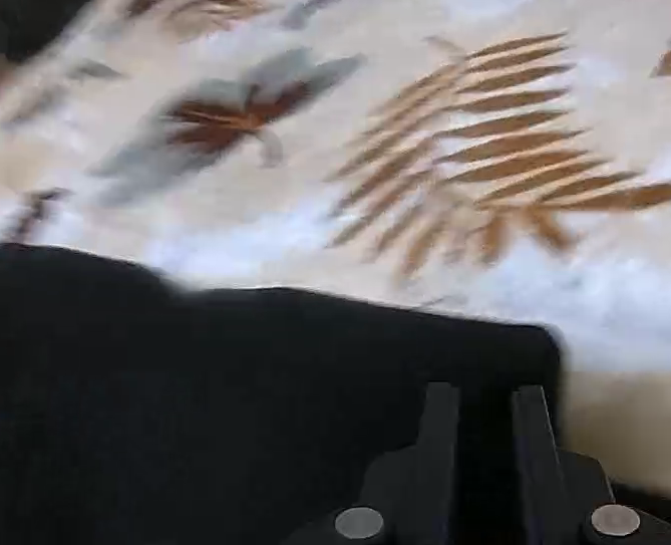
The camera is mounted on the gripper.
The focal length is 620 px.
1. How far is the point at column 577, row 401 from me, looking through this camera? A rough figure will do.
156 mm
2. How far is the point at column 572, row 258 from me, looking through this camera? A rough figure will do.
186 mm
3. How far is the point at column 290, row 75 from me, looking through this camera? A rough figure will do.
359 mm
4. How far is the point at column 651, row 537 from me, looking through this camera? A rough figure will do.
68 mm
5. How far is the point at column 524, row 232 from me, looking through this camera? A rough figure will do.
202 mm
